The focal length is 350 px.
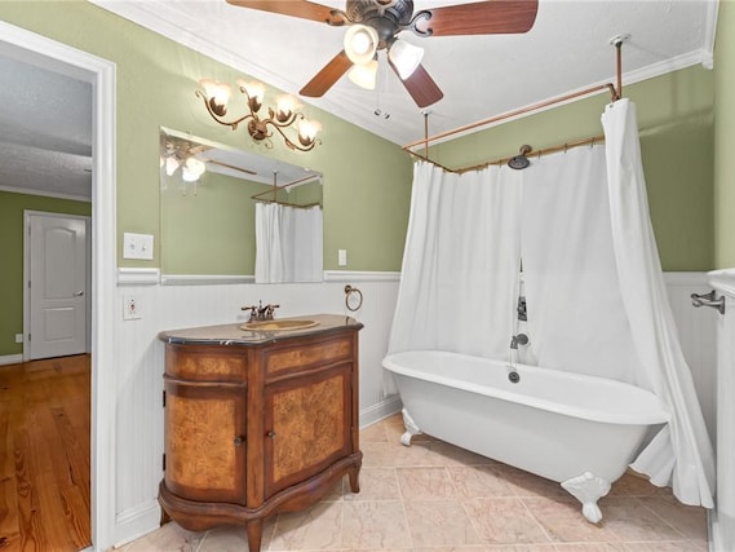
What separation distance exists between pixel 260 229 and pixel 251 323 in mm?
592

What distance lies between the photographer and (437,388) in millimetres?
2221

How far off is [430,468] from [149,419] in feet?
5.28

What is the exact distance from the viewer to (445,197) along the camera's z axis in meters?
2.93

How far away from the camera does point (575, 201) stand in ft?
7.68

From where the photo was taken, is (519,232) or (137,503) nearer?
(137,503)

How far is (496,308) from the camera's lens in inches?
105

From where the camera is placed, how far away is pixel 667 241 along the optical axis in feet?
7.12

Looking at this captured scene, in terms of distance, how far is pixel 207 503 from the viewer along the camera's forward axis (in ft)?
4.89

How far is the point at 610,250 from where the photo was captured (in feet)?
7.26

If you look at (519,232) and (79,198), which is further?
(79,198)

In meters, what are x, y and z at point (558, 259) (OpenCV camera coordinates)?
(1.29, -0.11, 2.41)

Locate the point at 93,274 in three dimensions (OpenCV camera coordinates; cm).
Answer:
(-120, -1, 153)

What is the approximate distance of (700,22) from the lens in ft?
5.87

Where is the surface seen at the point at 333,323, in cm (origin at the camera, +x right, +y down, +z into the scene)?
(-19, 27, 196)

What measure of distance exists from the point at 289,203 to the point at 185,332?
1050 millimetres

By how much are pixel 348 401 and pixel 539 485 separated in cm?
120

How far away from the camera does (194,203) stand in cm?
187

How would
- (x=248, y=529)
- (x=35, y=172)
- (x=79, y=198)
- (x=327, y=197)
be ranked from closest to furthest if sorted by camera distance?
(x=248, y=529) < (x=327, y=197) < (x=35, y=172) < (x=79, y=198)

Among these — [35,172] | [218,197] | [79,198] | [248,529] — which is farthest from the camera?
[79,198]

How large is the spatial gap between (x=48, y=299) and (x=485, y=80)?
604 centimetres

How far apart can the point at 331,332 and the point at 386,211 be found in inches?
61.4

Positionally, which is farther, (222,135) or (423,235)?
(423,235)
